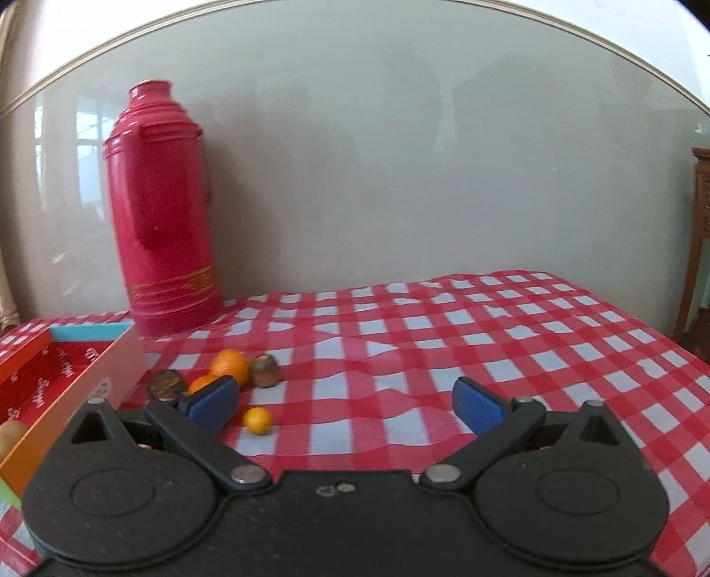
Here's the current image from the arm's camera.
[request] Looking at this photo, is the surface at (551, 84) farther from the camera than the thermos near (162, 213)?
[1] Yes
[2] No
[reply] [1] Yes
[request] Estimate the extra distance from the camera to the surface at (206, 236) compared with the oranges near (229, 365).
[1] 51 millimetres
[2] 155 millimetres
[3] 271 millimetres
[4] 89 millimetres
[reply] [2] 155 millimetres
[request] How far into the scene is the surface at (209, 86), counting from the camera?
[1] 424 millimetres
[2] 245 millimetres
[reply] [1] 424 millimetres
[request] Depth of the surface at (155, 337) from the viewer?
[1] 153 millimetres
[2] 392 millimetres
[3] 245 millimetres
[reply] [2] 392 millimetres
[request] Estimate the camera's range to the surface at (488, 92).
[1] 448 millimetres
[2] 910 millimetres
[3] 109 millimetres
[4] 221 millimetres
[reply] [1] 448 millimetres
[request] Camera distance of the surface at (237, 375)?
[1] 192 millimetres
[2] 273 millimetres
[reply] [2] 273 millimetres
